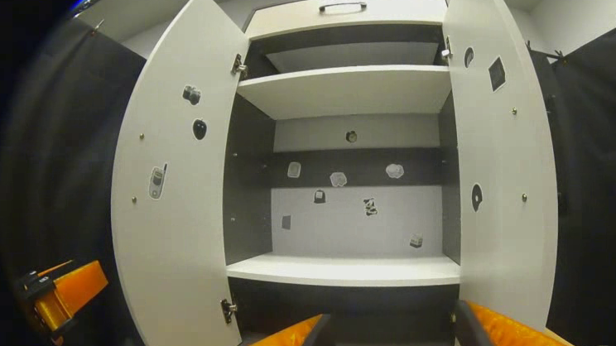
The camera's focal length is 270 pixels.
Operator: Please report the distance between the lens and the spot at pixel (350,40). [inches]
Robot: 24.2 in
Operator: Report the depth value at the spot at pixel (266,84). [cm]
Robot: 59.6 cm
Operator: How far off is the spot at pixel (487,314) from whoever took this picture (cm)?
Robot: 9.5 cm
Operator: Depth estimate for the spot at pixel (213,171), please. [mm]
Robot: 528 mm
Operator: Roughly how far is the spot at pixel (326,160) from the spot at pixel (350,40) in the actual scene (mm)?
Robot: 410 mm
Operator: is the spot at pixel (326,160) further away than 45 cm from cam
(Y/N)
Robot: Y
